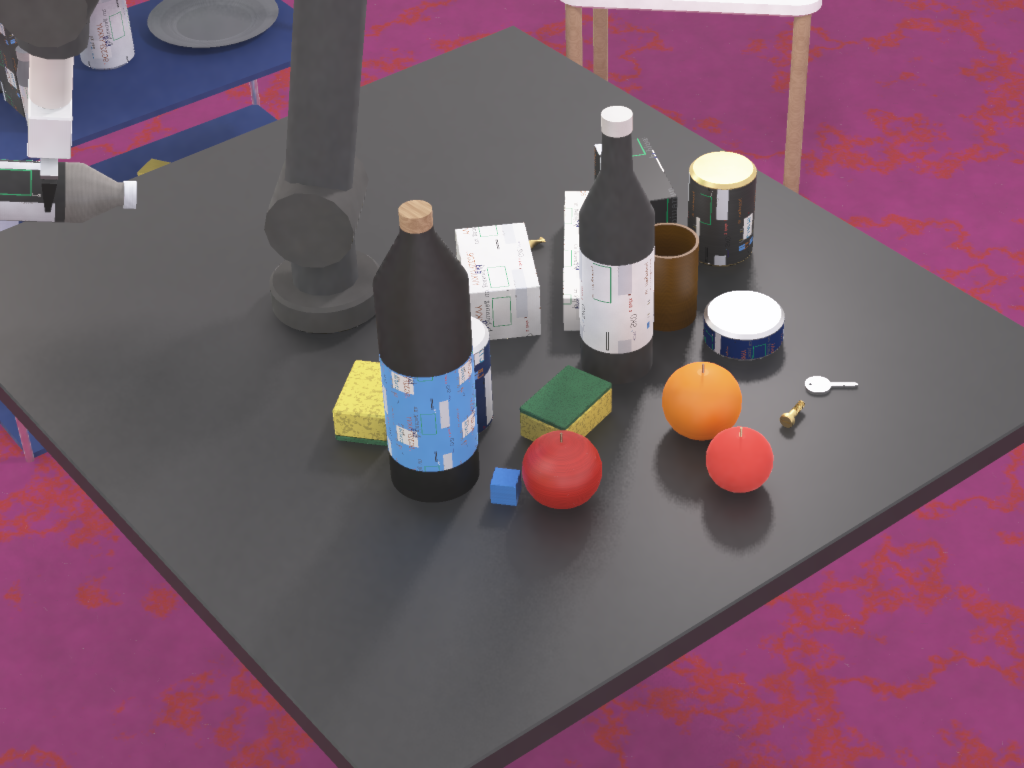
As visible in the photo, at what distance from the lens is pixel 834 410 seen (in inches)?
77.17

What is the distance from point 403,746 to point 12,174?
2.613 ft

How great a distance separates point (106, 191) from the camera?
6.800 ft

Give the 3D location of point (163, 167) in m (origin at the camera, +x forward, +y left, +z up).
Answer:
(2.365, 0.427, 0.265)

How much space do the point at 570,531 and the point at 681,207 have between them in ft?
1.862

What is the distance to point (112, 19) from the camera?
9.445ft

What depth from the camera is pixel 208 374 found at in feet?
6.693

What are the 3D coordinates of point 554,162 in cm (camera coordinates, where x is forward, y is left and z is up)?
(234.4, -5.2, 26.9)

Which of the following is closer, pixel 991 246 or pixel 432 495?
pixel 432 495

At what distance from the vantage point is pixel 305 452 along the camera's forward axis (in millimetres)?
1936

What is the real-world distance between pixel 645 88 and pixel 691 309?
6.062 ft

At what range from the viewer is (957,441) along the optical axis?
191.6 cm

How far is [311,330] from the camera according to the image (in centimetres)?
208.3

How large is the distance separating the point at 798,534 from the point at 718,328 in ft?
0.941

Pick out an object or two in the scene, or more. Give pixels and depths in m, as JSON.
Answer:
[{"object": "can", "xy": [743, 325], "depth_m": 2.018}]

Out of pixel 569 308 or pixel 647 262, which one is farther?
pixel 569 308

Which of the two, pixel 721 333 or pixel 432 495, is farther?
pixel 721 333

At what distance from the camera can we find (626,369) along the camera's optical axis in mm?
1994
